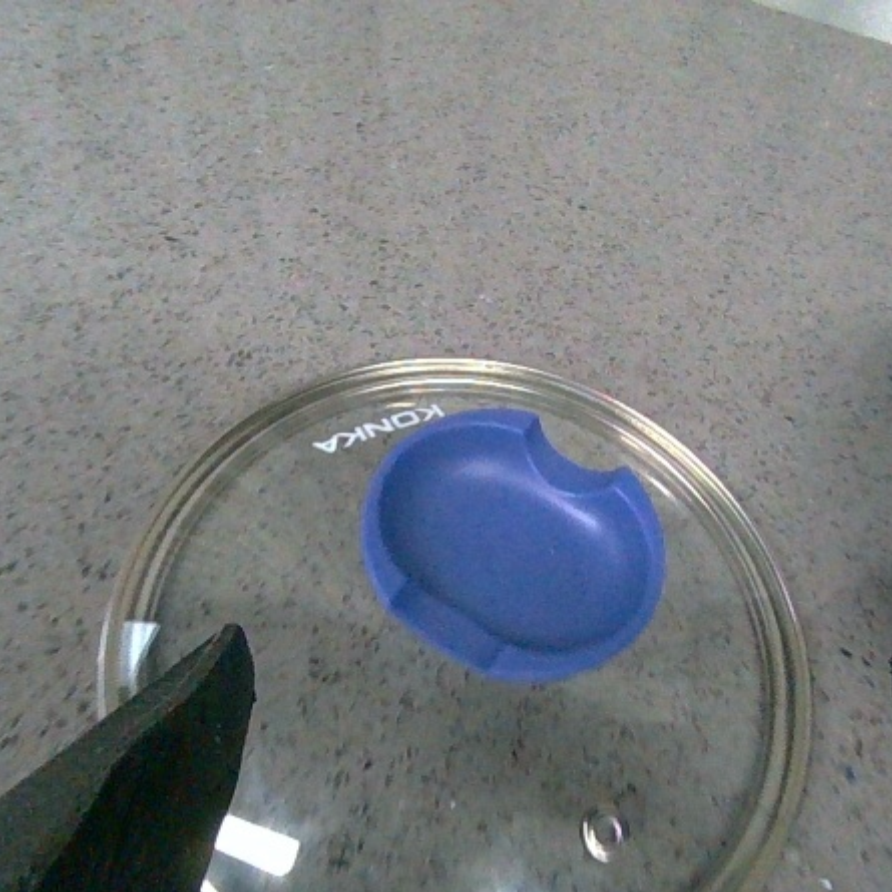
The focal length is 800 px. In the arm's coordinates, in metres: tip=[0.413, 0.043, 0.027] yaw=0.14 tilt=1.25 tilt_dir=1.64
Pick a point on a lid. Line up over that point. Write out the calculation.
Lid: at (433, 810)
Where the gripper would land: (445, 864)
Error right in the image ~ -0.004 m
Error up in the image ~ 0.011 m
Image right, in the arm's axes = (cos(yaw), sin(yaw)) = (cos(0.14), sin(0.14)) = (0.990, 0.140)
Image up, in the arm's axes = (-sin(yaw), cos(yaw)) = (-0.140, 0.990)
Move = error right * image right + error up * image up = -0.004 * (0.990, 0.140) + 0.011 * (-0.140, 0.990) = (-0.005, 0.010) m
New position = tip + move = (0.413, 0.043) + (-0.005, 0.010) = (0.408, 0.053) m
Length of the move = sqrt((-0.005)**2 + 0.010**2) = 0.011 m
Lined up to begin with (within 0.02 m)? 0.011 < 0.02, so yes
